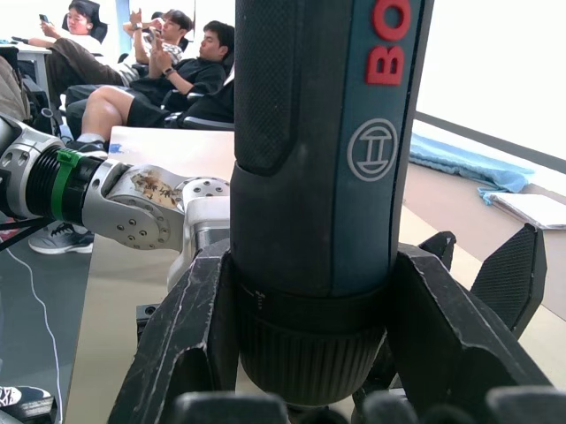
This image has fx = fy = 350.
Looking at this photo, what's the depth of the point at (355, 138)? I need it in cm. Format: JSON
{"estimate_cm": 6.1}
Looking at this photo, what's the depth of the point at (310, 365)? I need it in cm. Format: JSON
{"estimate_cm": 7.6}
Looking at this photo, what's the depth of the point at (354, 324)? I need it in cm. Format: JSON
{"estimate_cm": 7.4}
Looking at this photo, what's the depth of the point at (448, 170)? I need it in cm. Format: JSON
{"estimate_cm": 66.5}
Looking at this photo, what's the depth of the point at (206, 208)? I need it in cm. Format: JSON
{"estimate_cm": 19.4}
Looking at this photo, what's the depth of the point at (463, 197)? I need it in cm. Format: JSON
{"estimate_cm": 56.2}
